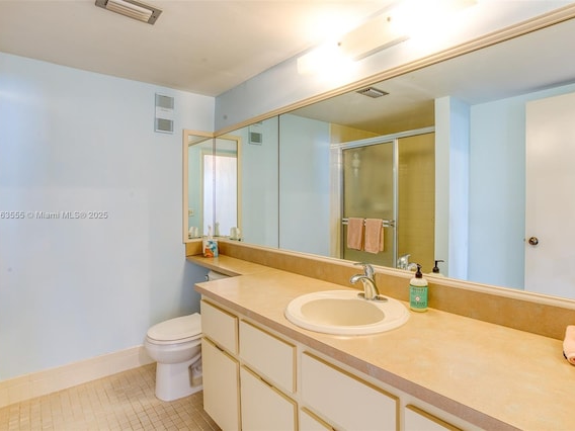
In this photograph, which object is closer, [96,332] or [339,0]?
[339,0]

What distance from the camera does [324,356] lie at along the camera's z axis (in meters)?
1.08

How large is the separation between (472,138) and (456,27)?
1.47 ft

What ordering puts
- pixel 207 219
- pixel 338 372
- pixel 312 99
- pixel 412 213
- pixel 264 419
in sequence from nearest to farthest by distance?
pixel 338 372 → pixel 264 419 → pixel 412 213 → pixel 312 99 → pixel 207 219

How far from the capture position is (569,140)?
1.09 metres

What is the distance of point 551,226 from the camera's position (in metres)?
1.13

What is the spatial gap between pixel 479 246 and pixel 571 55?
745mm

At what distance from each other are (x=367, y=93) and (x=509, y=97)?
26.6 inches

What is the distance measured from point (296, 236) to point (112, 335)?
5.33ft

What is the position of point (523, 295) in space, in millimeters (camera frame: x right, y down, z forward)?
(850, 290, 1101)

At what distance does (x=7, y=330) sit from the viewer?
2146 millimetres

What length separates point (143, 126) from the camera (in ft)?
8.59

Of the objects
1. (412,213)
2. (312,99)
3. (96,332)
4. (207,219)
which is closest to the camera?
(412,213)

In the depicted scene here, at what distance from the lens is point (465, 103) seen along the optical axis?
1.35 meters

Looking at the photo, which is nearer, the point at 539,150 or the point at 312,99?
the point at 539,150

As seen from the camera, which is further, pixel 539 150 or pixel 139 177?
pixel 139 177

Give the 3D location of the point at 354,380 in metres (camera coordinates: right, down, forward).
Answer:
(0.21, 0.51, 0.97)

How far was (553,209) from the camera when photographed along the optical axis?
1.11 metres

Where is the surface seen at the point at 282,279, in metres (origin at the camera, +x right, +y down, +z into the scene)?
(-0.02, 0.39, 1.94)

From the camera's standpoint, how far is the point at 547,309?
104cm

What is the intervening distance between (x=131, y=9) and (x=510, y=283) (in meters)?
2.08

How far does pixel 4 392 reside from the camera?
2.12 metres

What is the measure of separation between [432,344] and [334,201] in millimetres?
1334
